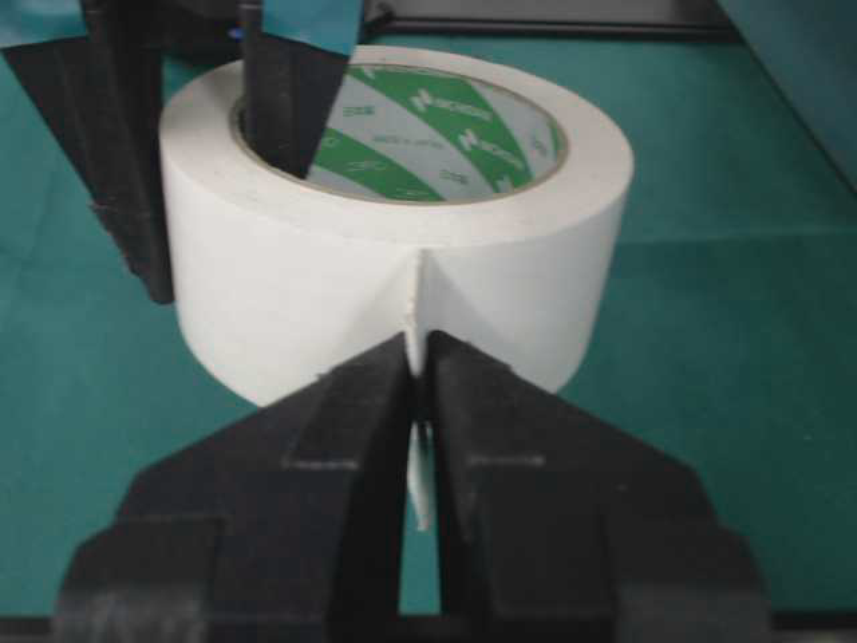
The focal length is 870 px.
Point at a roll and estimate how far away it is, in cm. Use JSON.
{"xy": [516, 206], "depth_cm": 16.7}
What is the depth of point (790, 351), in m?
0.410
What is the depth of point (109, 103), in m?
0.174
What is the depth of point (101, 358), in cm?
36.7
